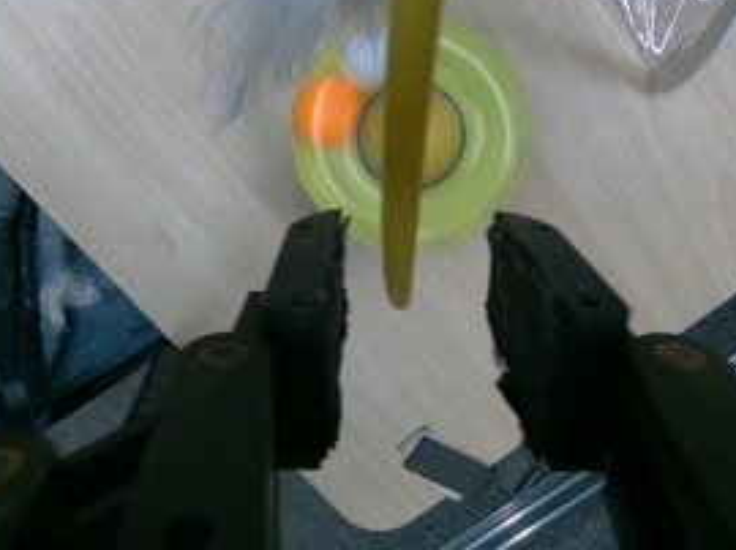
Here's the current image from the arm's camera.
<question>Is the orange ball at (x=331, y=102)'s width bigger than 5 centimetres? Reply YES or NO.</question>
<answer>NO</answer>
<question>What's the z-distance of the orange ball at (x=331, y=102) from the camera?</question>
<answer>roughly 20 centimetres</answer>
